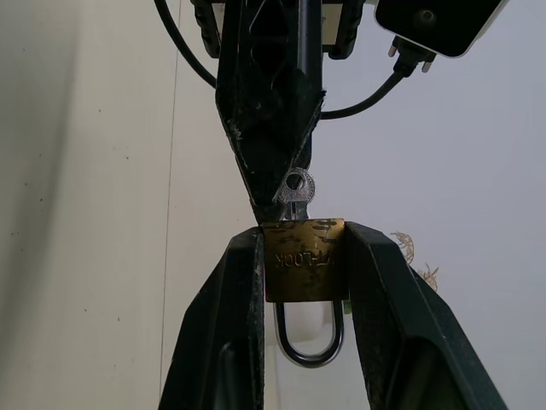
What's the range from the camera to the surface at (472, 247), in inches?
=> The camera sees the surface at (472, 247) at a depth of 22.9 in.
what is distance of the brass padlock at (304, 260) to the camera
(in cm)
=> The camera sees the brass padlock at (304, 260) at a depth of 9.6 cm.
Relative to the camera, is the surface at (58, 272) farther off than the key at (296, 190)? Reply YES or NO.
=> YES
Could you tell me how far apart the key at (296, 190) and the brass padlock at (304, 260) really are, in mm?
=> The direct distance between the key at (296, 190) and the brass padlock at (304, 260) works out to 24 mm.
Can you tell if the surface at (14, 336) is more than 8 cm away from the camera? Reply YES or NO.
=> YES
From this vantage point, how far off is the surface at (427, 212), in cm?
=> The surface at (427, 212) sits 60.7 cm from the camera.
